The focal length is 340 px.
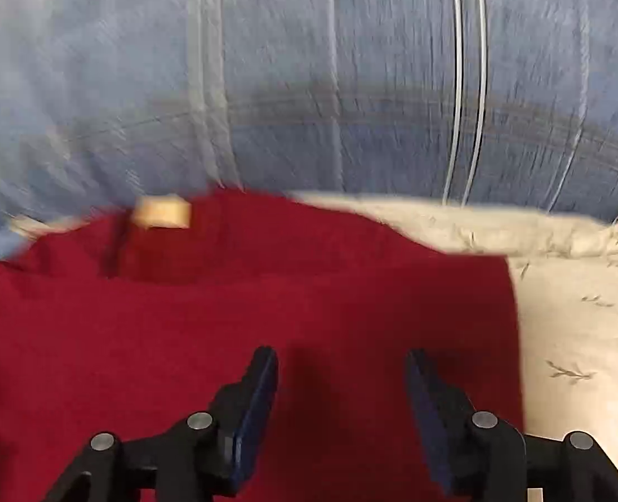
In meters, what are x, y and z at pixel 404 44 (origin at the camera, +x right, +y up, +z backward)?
(0.053, 0.121, -0.167)

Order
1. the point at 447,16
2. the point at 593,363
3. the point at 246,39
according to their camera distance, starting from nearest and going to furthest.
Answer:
the point at 593,363
the point at 447,16
the point at 246,39

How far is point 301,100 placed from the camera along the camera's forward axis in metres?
0.19

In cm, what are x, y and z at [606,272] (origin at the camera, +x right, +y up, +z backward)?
(19.4, -1.2, -16.2)

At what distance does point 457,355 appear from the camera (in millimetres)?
135

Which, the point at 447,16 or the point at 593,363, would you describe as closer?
the point at 593,363

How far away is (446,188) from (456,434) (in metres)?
0.18

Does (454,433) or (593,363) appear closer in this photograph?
(454,433)

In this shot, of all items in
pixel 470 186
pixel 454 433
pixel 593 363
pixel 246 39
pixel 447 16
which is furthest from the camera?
pixel 470 186

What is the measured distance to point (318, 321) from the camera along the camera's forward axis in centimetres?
15.4

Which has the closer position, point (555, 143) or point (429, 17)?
point (429, 17)

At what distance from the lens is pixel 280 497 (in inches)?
4.37

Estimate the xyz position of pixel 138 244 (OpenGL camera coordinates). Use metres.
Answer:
(-0.120, 0.006, -0.221)

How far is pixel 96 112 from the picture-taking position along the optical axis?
0.20m

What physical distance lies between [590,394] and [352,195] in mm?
194

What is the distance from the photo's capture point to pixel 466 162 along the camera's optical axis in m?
0.20

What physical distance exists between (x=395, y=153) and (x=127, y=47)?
0.20 meters

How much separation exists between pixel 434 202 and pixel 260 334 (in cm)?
14.4

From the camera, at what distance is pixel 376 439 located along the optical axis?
120 mm

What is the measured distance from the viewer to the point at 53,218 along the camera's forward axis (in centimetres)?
26.7

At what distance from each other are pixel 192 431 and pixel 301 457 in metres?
0.07

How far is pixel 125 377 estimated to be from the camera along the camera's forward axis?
6.13 inches

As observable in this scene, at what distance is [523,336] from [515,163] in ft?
0.39
